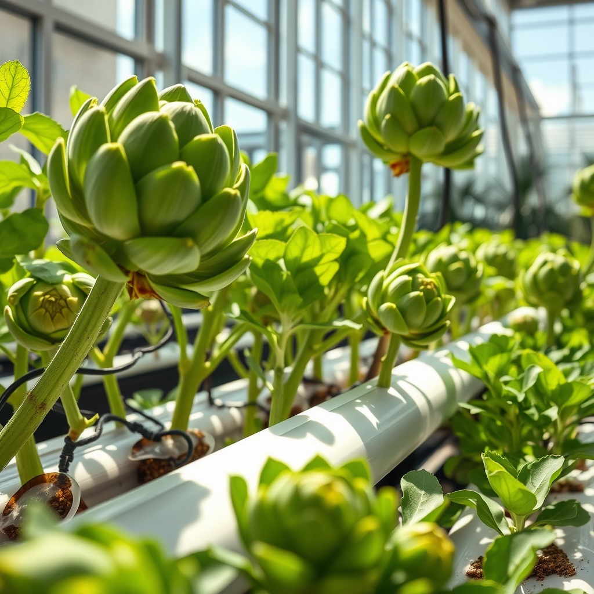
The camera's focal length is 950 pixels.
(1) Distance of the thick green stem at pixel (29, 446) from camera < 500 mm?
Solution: nope
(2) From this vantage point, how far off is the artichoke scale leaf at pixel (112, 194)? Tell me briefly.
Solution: About 469 mm.
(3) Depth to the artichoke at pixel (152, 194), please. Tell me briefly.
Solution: 472 mm or so.
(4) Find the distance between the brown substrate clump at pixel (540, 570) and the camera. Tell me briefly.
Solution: Estimated at 657 mm.
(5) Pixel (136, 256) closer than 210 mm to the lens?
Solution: nope
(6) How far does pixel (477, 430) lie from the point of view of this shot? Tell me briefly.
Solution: The camera is 842 mm from pixel (477, 430).
